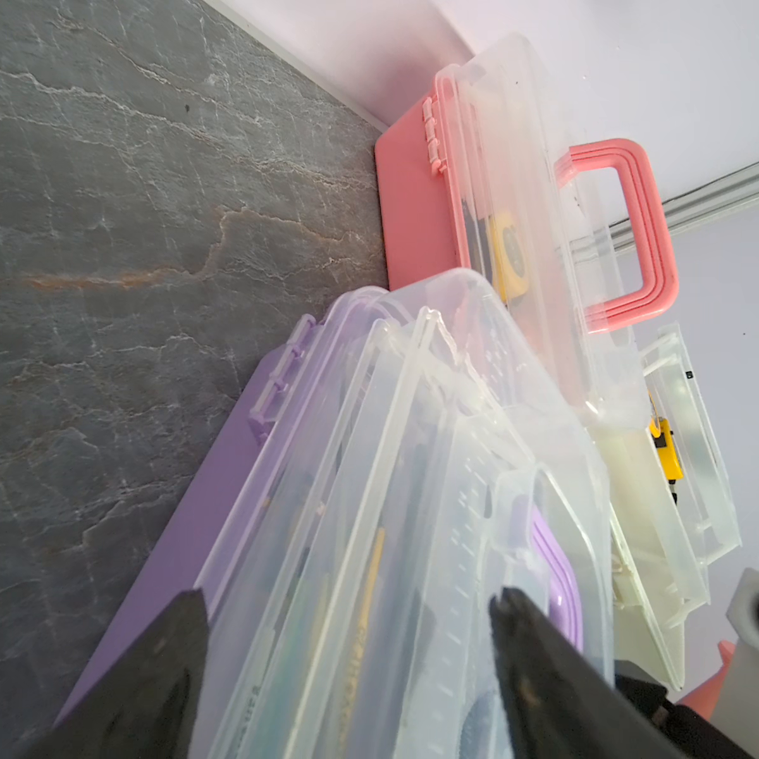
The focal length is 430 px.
- How much left-right adjustment before the fingers are lined up with the lid seen at (532, 230)?
- Right by 12.0 cm
- What's the remaining forward stroke to the lid seen at (532, 230)?
- 21.5 cm
